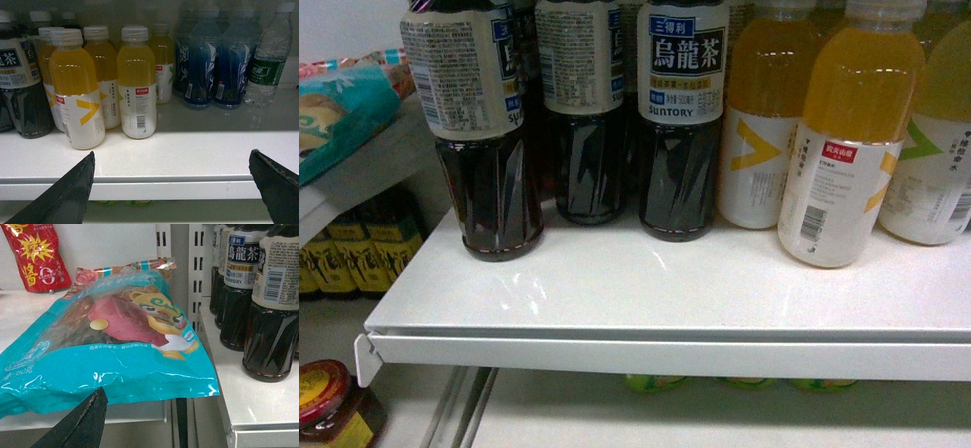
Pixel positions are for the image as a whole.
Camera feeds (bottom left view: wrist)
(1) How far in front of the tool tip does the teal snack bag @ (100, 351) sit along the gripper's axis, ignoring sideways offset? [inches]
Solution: roughly 4.4 inches
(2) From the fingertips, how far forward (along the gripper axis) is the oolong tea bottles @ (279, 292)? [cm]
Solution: roughly 17.6 centimetres
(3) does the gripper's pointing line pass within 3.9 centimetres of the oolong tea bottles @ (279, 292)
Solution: no
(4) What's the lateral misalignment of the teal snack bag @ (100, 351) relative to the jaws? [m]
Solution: left: 0.083 metres
